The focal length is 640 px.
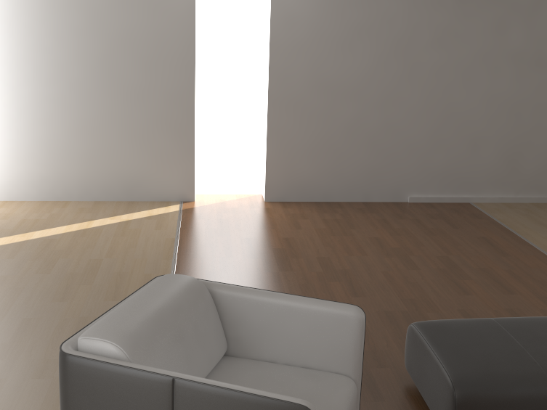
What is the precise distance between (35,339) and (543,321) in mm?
2680

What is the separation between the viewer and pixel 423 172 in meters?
6.61

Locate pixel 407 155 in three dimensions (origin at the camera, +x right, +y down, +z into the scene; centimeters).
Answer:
(137, -51, 655)

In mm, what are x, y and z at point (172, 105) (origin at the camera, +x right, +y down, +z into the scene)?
(-967, -955, 6161)

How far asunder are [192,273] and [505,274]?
230cm

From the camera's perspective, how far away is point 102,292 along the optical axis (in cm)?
425

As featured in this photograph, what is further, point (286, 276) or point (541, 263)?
point (541, 263)

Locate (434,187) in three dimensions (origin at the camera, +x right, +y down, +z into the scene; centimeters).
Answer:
(167, -18, 667)

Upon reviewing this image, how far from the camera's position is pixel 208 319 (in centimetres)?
263

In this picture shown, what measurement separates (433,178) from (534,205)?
1113 mm

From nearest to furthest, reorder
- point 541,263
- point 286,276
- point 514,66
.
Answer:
point 286,276 < point 541,263 < point 514,66

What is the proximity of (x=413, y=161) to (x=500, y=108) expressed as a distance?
103 centimetres

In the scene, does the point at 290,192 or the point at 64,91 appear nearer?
the point at 64,91

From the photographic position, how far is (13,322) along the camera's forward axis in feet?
12.5

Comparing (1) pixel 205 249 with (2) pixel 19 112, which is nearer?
(1) pixel 205 249

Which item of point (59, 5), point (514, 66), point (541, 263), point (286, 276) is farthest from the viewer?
point (514, 66)

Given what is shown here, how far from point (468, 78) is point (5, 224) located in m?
4.56

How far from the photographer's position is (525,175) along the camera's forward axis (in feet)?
22.1

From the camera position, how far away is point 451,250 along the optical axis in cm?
525

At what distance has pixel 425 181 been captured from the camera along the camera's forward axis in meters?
6.64

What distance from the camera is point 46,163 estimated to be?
244 inches

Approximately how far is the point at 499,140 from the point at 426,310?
3130 millimetres

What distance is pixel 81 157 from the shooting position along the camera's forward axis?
6.20 m
